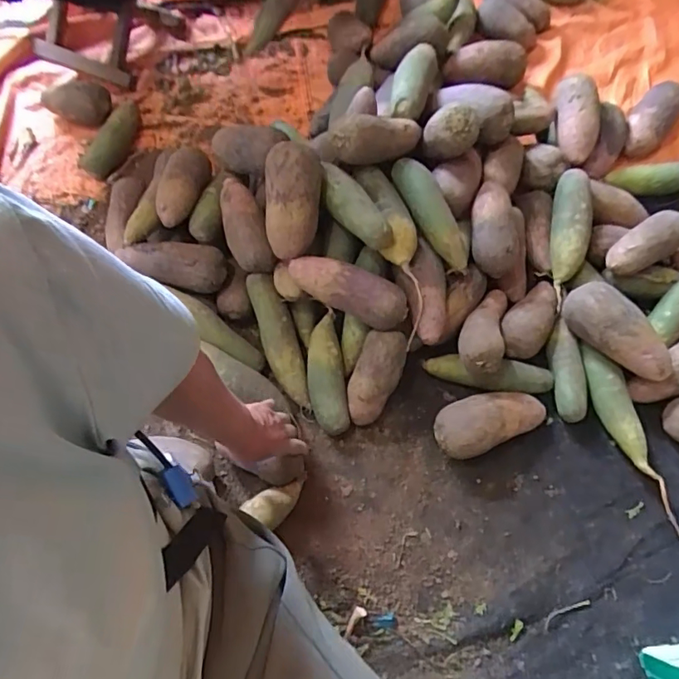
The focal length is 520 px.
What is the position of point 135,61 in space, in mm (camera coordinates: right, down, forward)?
(-374, -512, 952)

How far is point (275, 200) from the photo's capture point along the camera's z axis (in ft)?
2.271

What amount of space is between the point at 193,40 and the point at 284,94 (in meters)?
0.194

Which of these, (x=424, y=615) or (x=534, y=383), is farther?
(x=534, y=383)

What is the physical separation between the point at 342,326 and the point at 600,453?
1.414 ft

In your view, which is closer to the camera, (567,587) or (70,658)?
(70,658)

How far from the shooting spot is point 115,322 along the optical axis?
23.0 cm

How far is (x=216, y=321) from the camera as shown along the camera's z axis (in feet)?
2.529

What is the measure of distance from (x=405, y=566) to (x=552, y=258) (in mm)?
519

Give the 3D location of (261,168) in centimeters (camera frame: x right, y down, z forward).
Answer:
(-11.3, -24.5, 74.6)

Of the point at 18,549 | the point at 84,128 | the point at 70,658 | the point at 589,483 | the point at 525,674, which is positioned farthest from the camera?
the point at 84,128

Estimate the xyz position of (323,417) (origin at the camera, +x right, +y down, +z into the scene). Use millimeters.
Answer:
(-23, 114, 751)

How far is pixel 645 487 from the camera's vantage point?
0.744 m

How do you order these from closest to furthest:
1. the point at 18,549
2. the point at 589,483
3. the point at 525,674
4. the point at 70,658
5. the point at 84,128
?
1. the point at 18,549
2. the point at 70,658
3. the point at 525,674
4. the point at 589,483
5. the point at 84,128

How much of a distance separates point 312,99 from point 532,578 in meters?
0.867

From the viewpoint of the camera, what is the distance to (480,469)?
30.42 inches

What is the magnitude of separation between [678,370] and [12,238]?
32.98 inches

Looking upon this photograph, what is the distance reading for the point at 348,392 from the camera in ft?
2.517

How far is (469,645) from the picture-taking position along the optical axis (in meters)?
0.684

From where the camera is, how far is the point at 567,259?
0.798 meters

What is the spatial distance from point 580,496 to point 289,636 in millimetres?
531

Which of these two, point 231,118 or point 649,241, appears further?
point 231,118

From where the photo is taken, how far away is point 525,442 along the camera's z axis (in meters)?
0.781
